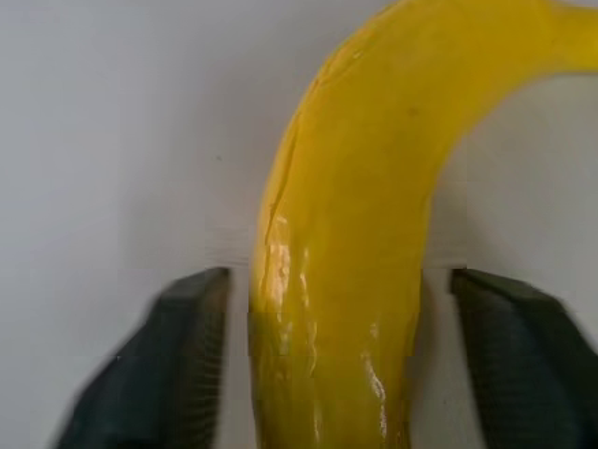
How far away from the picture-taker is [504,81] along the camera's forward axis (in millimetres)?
105

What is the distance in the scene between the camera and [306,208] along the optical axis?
0.080 m

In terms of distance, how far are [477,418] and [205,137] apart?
0.250 ft

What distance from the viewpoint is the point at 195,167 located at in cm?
11.3

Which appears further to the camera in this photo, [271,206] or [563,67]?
[563,67]

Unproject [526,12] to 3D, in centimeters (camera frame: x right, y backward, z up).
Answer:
(4.3, -10.3, 4.0)

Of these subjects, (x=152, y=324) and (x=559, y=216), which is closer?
(x=152, y=324)

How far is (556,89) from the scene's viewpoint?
0.120m

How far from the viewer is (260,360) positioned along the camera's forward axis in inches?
3.14

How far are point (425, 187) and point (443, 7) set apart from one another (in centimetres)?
3.3

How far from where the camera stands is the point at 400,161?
0.087 metres

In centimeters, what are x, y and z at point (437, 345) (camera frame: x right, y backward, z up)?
(2.6, -9.9, -2.2)

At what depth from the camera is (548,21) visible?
10.6cm

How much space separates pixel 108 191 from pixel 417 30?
0.223ft

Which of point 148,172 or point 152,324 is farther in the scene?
point 148,172

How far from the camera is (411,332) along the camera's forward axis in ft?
0.266

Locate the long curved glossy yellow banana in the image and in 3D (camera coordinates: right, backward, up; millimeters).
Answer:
[362, 274], at (9, -79, -7)

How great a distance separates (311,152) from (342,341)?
0.096ft
